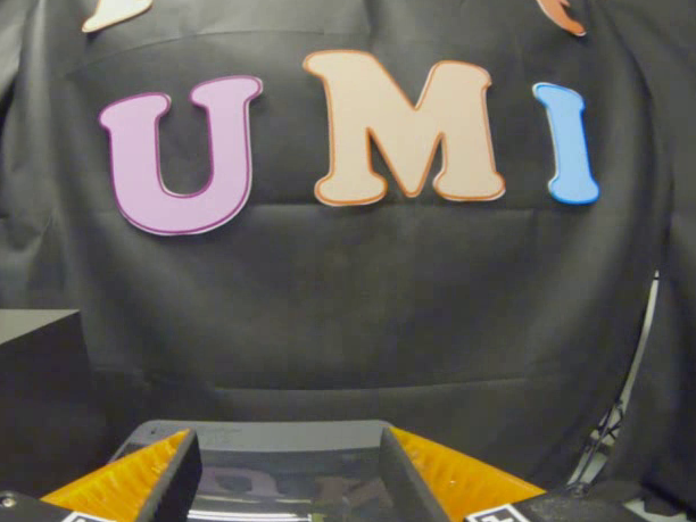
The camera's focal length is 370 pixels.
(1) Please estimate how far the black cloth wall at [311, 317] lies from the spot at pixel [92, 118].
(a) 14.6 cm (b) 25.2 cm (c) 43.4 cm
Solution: b
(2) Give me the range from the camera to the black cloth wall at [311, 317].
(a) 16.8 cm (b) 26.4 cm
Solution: b
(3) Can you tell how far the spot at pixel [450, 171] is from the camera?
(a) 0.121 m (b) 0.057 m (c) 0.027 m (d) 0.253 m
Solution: d
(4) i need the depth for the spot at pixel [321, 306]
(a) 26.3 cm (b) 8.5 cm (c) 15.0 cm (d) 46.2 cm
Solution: a
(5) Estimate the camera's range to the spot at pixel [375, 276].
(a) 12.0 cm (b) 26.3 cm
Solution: b
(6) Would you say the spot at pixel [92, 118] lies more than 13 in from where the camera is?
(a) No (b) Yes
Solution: a
